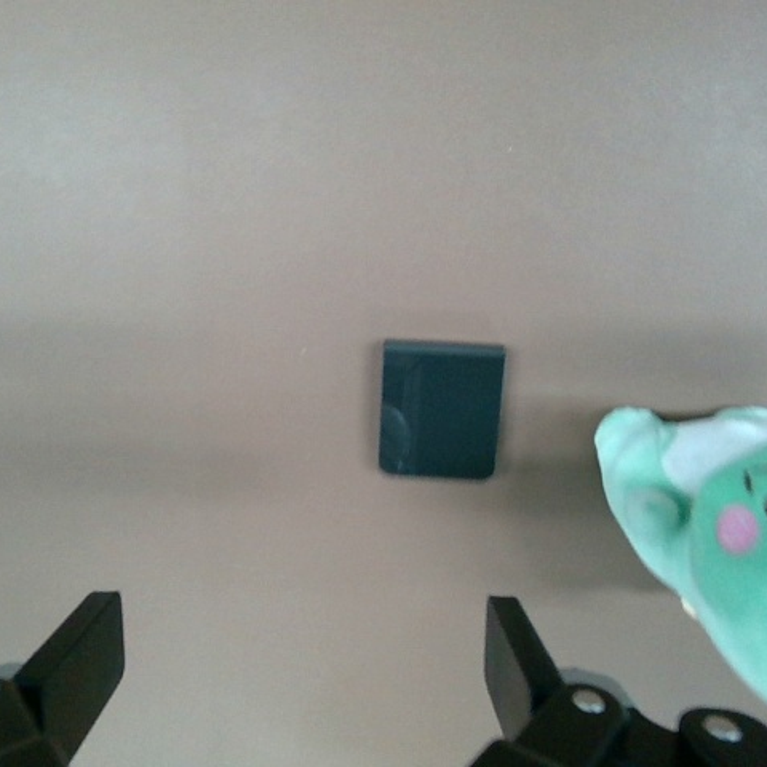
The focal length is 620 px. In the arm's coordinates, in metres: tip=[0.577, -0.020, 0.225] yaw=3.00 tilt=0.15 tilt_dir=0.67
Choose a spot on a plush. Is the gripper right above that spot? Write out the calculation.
Plush: at (735, 502)
Going straight down, the gripper lands at: (368, 399)
Error right in the picture ~ 0.154 m
Error up in the picture ~ -0.004 m
Picture right, in the arm's axes = (cos(yaw), sin(yaw)) = (cos(3.00), sin(3.00)) = (-0.990, 0.141)
Picture up, in the arm's axes = (-sin(yaw), cos(yaw)) = (-0.141, -0.990)
Move = error right * picture right + error up * picture up = 0.154 * (-0.990, 0.141) + (-0.004) * (-0.141, -0.990) = (-0.152, 0.026) m
New position = tip + move = (0.577, -0.020) + (-0.152, 0.026) = (0.425, 0.006) m
Distance to move = sqrt((-0.152)**2 + 0.026**2) = 0.154 m
Lined up (within 0.02 m)? 0.154 >= 0.02, so no
